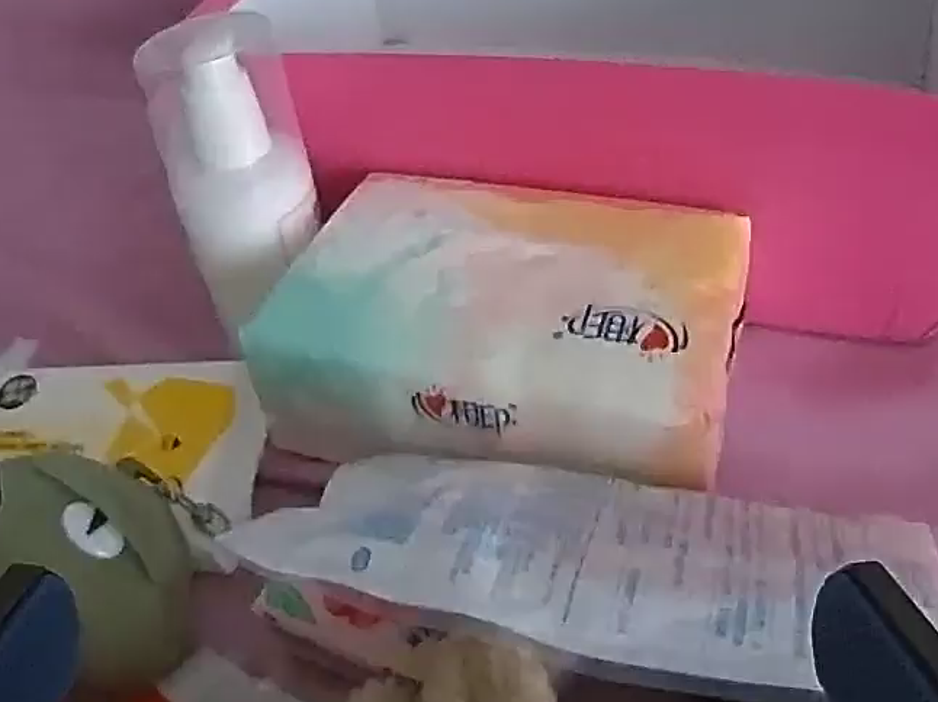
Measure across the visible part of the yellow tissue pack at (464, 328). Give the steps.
Physical size ≈ 12.4 cm
Edge pixels: (258, 309), (731, 353)
Apparent size = √((731 − 258)² + (353 − 309)²) = 475 px
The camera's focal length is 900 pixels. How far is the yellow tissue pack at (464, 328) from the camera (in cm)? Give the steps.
Depth = focal length × physical size ÷ apparent size = 900 × 12.4 ÷ 475 = 23.5 cm
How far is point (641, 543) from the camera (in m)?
0.168
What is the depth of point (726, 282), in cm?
22.8
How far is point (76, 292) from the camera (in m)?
0.346
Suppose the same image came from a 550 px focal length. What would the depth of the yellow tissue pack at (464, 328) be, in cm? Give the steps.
Depth = focal length × physical size ÷ apparent size = 550 × 12.4 ÷ 475 = 14.4 cm
